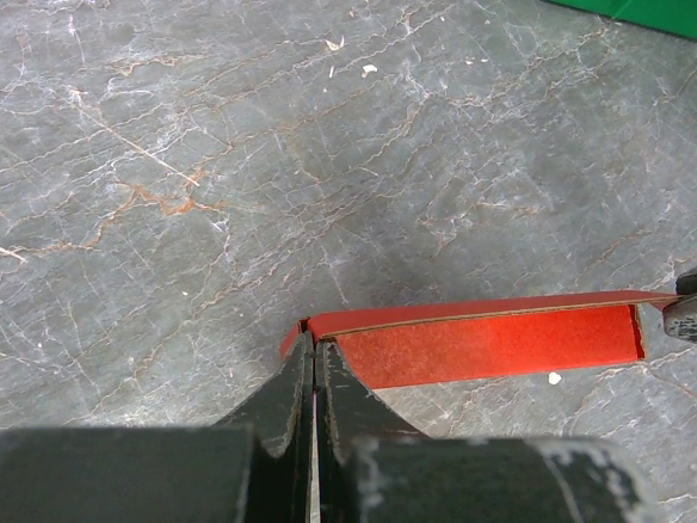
How far away is the green crate at pixel (671,20) from the hand's fingertips, in cm? Digits only. -> 33.8
